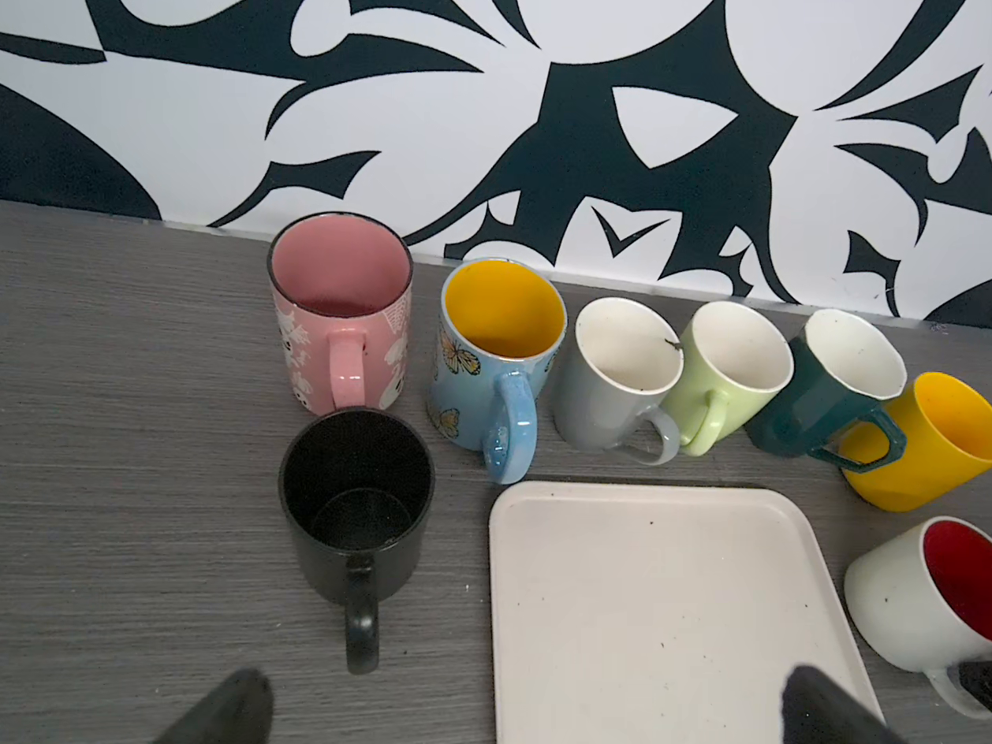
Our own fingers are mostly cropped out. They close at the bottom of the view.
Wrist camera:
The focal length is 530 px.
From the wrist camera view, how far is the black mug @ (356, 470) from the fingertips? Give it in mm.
about 277 mm

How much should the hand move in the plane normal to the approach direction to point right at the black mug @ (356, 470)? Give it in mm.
106 mm left, 108 mm down

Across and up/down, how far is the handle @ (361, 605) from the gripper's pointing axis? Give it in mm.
76 mm left, 115 mm down

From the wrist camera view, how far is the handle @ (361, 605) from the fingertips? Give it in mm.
about 189 mm

